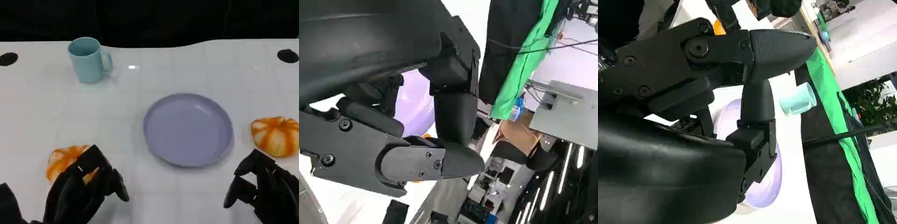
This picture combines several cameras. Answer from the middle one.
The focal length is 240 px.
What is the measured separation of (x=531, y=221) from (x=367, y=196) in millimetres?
5661

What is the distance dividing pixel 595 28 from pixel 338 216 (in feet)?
4.641

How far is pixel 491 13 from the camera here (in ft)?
2.613

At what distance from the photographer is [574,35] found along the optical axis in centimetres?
194.6

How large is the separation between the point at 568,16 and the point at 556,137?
62.6cm

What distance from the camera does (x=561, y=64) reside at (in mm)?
2143

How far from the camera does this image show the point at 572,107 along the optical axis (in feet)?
4.672

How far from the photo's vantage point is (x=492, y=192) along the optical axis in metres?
5.517

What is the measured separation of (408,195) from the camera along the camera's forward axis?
23.83 inches

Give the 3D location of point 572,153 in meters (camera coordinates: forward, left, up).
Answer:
(4.933, -2.605, -0.885)

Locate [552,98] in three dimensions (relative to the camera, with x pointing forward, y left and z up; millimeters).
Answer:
(1509, -660, 87)

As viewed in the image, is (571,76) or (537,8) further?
(571,76)

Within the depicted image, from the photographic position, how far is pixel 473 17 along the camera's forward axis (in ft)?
1.668

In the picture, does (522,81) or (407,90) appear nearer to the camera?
(407,90)

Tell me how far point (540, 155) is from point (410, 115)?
5.598 ft

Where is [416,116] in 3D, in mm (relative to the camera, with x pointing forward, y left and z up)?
(435, 59, -8)

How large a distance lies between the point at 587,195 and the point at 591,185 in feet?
0.596

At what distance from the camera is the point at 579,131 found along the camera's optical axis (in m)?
1.268

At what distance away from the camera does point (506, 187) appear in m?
5.509

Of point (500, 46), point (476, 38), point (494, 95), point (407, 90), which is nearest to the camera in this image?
point (407, 90)

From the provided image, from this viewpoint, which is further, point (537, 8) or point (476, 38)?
point (537, 8)

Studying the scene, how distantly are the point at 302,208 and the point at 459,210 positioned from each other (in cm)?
489.7

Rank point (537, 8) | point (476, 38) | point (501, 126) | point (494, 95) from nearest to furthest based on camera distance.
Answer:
point (476, 38) → point (537, 8) → point (494, 95) → point (501, 126)
